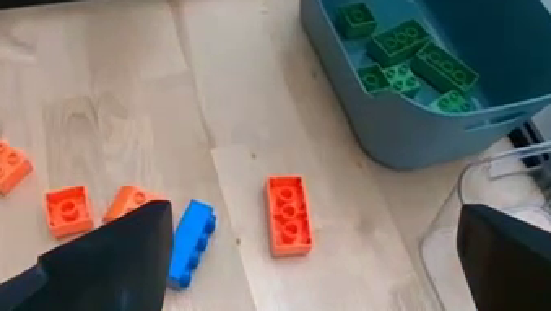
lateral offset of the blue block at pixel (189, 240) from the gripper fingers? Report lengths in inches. 2.9 inches left, more or less.
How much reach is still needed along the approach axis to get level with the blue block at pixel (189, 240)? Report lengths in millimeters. That'd be 252 millimeters.
